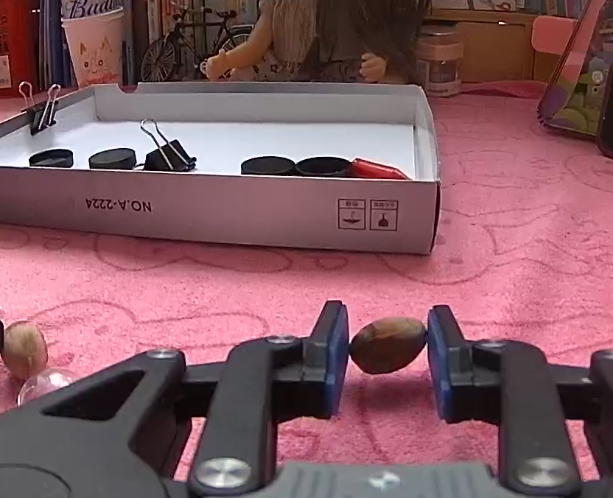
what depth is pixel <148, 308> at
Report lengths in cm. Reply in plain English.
Pixel <148, 308> sits 21.6 centimeters from the camera.
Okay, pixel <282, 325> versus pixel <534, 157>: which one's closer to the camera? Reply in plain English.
Of pixel <282, 325> and pixel <534, 157>, the lower depth value goes to pixel <282, 325>.
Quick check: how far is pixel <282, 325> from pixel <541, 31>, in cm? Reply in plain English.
The distance from pixel <282, 325> to pixel <541, 31> is 38.1 centimeters.
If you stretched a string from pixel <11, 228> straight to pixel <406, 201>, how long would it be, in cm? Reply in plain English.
The distance separating pixel <11, 228> and pixel <406, 201> is roughly 21.4 centimeters.
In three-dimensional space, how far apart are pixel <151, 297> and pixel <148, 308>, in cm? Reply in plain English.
Straight-line distance, pixel <151, 297> to pixel <148, 308>: 0.9 centimeters.
